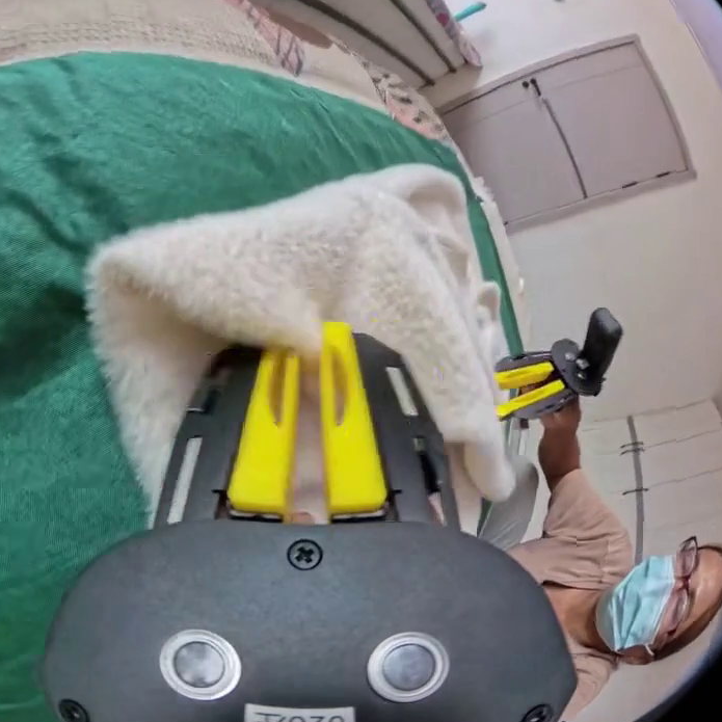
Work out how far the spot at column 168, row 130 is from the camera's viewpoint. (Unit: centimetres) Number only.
12.8

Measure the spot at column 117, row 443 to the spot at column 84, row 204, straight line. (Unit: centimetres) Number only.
13.4

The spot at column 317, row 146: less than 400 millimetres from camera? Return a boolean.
True

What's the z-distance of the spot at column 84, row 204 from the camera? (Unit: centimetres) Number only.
9.5

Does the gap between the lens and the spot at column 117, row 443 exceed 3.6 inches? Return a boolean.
True

